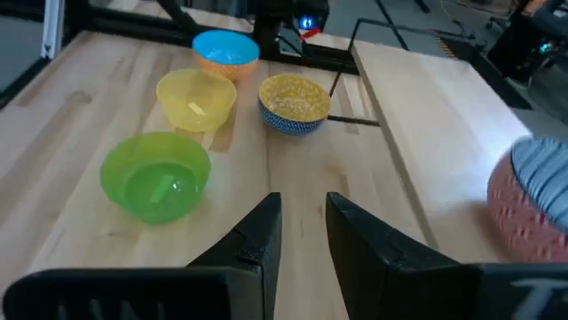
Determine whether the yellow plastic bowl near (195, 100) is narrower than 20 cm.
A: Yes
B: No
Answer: A
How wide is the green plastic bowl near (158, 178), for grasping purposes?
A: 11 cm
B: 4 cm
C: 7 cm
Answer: A
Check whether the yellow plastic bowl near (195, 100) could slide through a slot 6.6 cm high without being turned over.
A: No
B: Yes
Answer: B
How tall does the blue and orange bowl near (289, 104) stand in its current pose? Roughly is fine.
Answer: 6 cm
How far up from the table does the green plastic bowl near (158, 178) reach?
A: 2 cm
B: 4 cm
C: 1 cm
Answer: B
